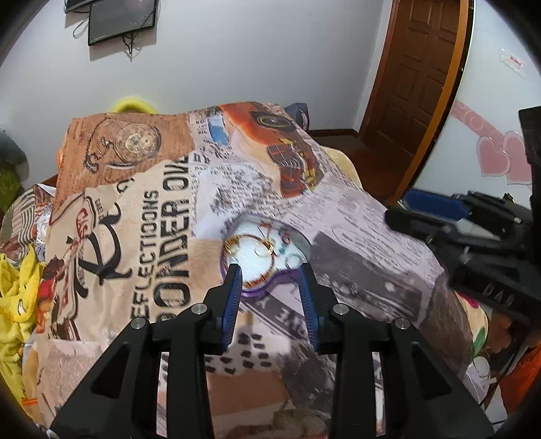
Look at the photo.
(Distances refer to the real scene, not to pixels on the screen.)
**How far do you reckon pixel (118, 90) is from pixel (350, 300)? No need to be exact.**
140 cm

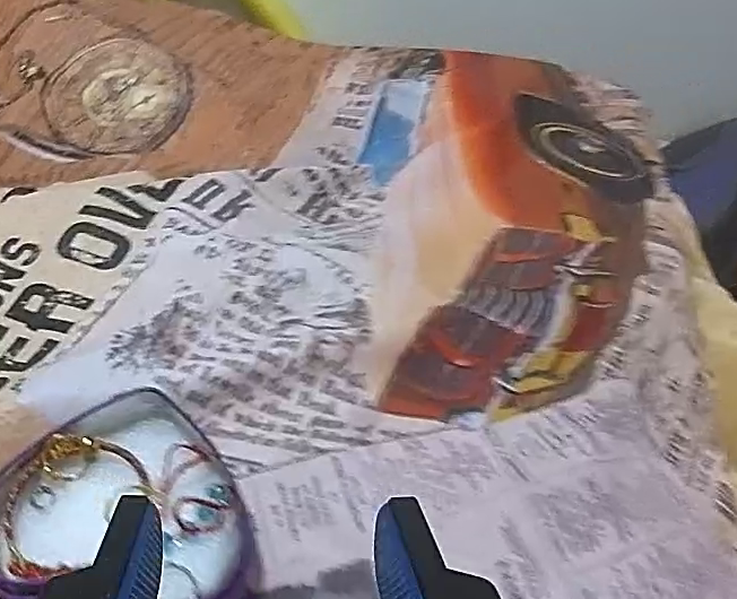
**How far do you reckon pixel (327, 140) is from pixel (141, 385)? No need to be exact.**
38 cm

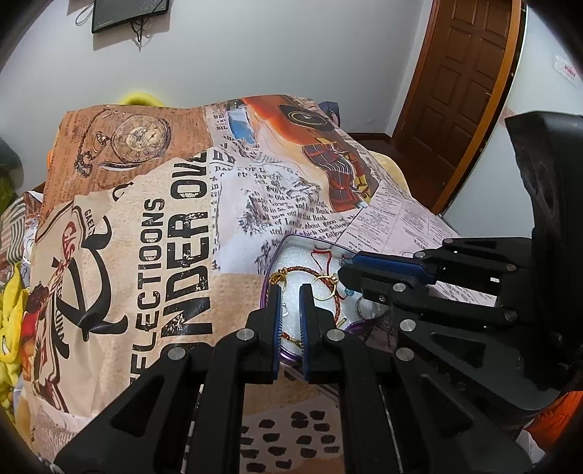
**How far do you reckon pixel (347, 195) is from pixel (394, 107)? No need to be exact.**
201 cm

